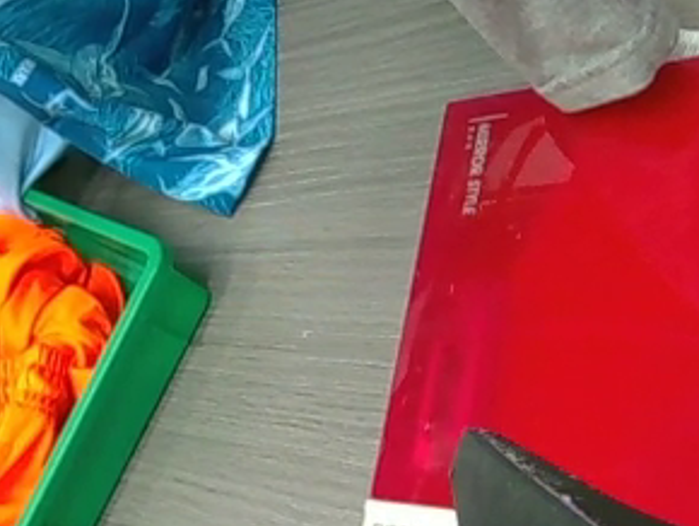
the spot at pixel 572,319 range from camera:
44.8 cm.
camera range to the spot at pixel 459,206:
50.8 cm.
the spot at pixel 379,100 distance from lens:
60.1 cm.
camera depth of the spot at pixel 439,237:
50.7 cm.
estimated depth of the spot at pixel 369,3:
64.6 cm.
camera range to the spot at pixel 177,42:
73.8 cm.
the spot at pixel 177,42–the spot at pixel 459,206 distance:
33.1 cm.
